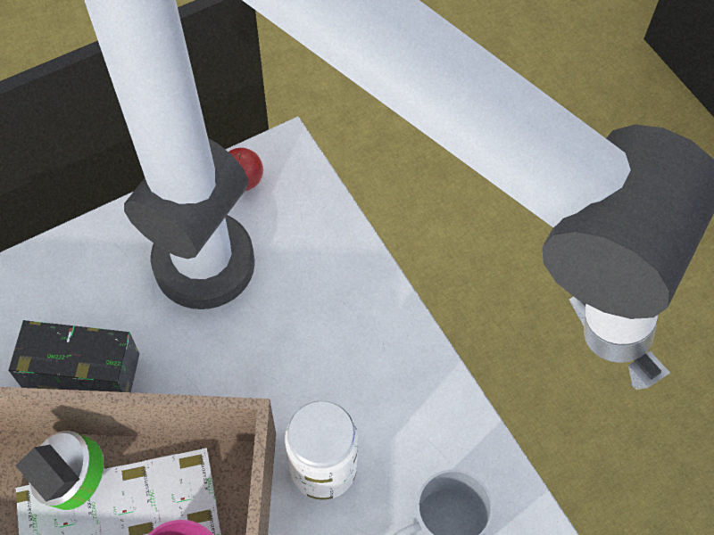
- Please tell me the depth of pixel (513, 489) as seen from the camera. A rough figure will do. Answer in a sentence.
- That's 1.2m.
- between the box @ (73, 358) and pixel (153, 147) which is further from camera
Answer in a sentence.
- The box @ (73, 358) is the farther one.
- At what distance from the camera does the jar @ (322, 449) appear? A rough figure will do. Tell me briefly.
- Maybe 1.1m.
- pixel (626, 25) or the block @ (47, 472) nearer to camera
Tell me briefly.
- The block @ (47, 472), it seems.
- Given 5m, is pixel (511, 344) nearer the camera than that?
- Yep.
